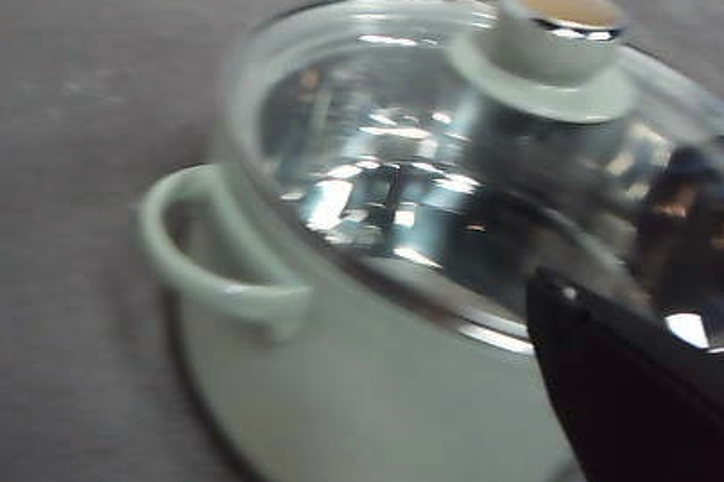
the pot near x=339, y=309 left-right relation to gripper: Right
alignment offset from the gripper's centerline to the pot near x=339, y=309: 0.03 m right / 0.07 m down
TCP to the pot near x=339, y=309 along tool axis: 0.11 m
